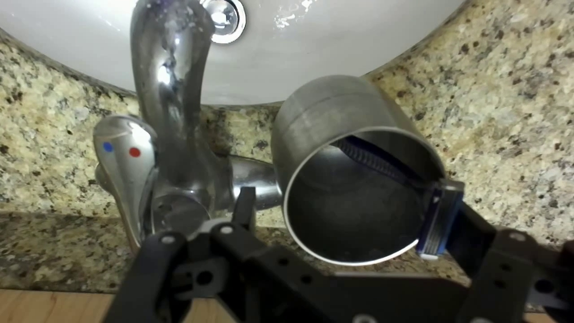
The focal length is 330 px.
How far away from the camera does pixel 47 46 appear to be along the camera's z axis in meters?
0.240

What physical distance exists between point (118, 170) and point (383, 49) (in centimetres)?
22.2

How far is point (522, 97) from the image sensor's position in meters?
0.254

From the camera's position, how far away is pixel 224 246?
0.106 metres

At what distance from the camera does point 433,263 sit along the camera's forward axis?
0.935ft

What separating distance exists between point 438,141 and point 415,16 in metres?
0.099

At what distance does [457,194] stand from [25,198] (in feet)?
1.081

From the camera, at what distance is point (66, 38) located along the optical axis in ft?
0.792

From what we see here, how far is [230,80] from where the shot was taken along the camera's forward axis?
14.83 inches

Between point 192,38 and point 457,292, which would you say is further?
point 192,38

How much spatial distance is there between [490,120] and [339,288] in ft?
0.802

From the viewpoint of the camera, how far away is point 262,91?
375 millimetres

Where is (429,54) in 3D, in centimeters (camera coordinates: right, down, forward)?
(10.3, -7.8, 23.6)

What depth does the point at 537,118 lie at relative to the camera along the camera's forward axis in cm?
26.2

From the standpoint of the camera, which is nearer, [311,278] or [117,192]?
[311,278]

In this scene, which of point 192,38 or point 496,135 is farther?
point 496,135

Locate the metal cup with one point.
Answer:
(332, 107)

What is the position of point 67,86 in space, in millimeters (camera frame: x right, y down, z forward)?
(-159, -55, 239)
